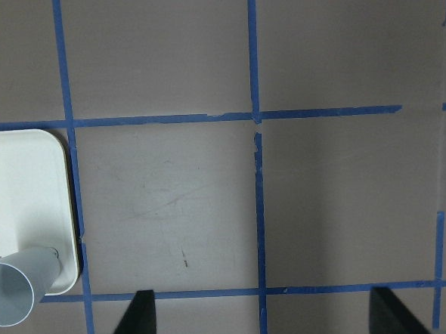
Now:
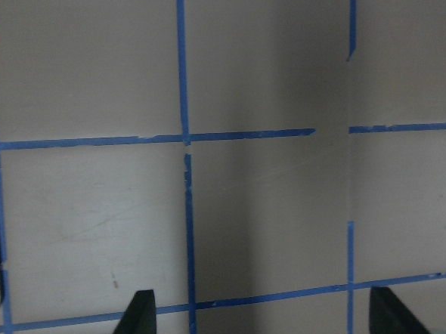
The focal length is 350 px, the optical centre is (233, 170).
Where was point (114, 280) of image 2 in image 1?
[185, 259]
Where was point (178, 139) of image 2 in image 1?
[247, 117]
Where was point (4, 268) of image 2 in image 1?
[82, 241]
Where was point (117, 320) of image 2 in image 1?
[186, 299]
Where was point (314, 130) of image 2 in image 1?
[400, 107]
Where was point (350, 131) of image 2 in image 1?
[444, 108]
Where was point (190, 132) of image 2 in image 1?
[260, 110]
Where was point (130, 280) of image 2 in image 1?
[200, 260]
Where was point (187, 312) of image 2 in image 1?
[257, 296]
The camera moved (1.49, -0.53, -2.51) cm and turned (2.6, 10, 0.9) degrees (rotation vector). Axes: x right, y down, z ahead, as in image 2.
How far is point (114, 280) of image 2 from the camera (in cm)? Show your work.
In image 1: (185, 259)
Lens distortion: small
Corrected for the turn = (185, 259) rotated by (-2.6, -10, -0.9) degrees = (121, 281)
Disparity in x = 121 - 114 = 7 px, too small to triangulate
Estimated depth ≈ 47.9 cm
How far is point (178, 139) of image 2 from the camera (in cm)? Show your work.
In image 1: (247, 117)
Lens distortion: small
Corrected for the turn = (247, 117) rotated by (-2.6, -10, -0.9) degrees = (185, 133)
Disparity in x = 185 - 178 = 7 px, too small to triangulate
Estimated depth ≈ 47.7 cm
